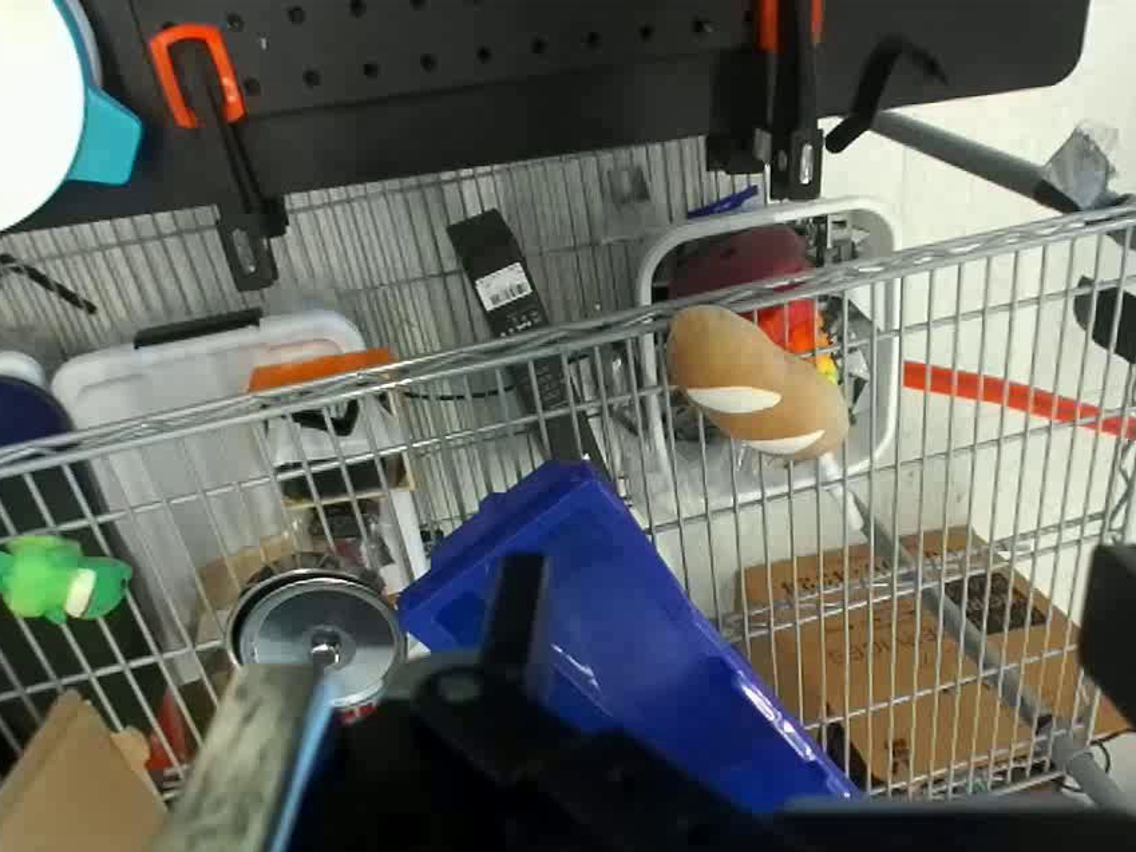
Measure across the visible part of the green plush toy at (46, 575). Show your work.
True size ≈ 4.5 cm
Endpoints: (39, 617), (53, 537)
Size in pixels = √((53 - 39)² + (617 - 537)²) = 81 px
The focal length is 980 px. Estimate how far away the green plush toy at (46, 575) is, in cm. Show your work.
Distance from the camera = focal length · true size / size in pixels = 980 · 4.5 / 81 = 54.4 cm
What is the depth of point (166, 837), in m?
0.09
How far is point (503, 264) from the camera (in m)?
1.00
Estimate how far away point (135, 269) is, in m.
1.12
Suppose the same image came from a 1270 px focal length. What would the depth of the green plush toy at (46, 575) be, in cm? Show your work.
Distance from the camera = focal length · true size / size in pixels = 1270 · 4.5 / 81 = 70.6 cm
